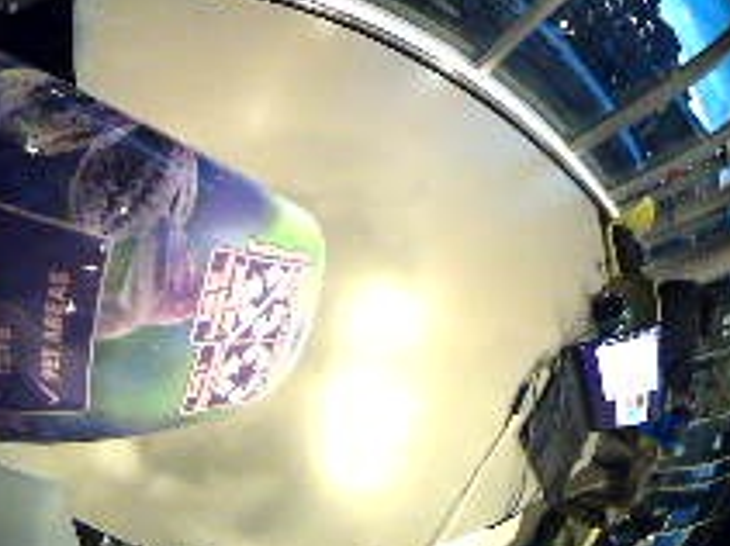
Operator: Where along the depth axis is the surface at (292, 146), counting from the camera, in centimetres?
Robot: 31.5 cm.
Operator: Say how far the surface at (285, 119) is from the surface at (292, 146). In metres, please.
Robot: 0.050 m.
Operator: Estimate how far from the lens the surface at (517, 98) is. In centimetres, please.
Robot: 147.9 cm.
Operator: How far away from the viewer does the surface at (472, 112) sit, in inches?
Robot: 20.9 in.
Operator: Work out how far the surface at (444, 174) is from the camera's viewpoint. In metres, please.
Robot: 0.433 m.
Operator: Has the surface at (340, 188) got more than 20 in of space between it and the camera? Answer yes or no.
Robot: No.
